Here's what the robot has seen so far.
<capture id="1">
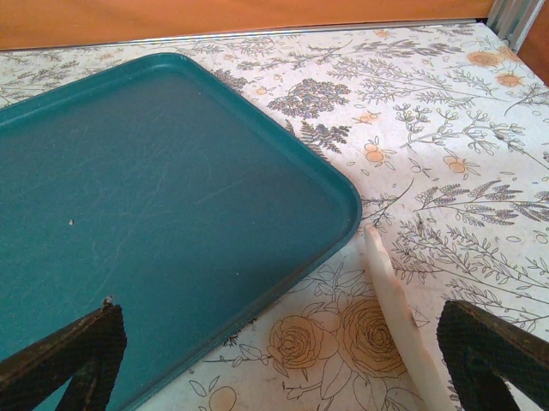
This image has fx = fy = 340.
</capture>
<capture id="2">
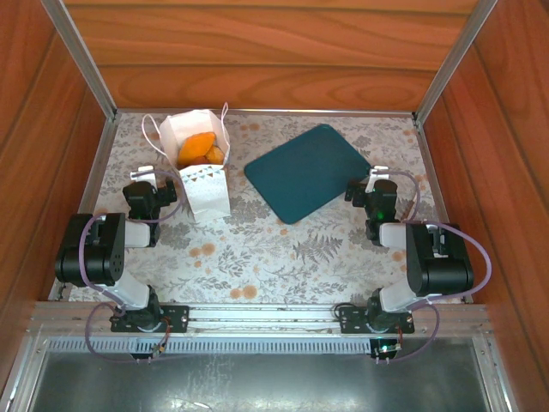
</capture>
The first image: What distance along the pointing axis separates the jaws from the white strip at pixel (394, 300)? 1.8 in
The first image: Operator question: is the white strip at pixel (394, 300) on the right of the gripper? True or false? True
